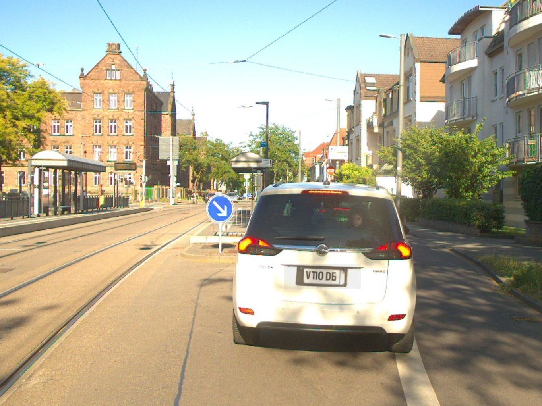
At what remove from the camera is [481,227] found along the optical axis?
23298mm

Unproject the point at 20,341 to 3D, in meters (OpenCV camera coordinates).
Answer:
(-2.58, 1.36, 6.76)

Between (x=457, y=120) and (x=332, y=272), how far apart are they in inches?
1278

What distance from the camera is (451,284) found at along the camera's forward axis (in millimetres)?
11430

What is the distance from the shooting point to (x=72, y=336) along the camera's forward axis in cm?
703

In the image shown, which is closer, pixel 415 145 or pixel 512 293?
pixel 512 293

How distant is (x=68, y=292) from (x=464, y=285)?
674cm

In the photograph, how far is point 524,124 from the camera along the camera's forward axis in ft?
94.4

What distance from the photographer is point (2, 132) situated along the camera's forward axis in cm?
5185

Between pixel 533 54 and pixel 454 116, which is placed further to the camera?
pixel 454 116

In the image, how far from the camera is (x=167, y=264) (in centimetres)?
1408

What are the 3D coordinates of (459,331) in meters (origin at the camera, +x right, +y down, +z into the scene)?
(2.16, 1.41, 7.29)

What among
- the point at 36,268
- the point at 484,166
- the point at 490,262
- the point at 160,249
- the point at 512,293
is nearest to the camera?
the point at 512,293

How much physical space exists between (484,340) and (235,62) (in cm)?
1584

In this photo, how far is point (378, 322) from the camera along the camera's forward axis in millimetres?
5684

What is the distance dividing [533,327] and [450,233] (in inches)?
674

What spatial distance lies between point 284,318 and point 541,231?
14.6m

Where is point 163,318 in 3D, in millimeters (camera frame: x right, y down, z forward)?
(-1305, 1348, 7896)

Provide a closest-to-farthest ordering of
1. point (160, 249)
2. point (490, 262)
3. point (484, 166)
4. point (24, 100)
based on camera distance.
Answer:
point (490, 262) < point (160, 249) < point (484, 166) < point (24, 100)

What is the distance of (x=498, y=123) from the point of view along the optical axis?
3318 cm

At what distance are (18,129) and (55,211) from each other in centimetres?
2918

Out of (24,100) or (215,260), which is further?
(24,100)

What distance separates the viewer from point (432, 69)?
1947 inches
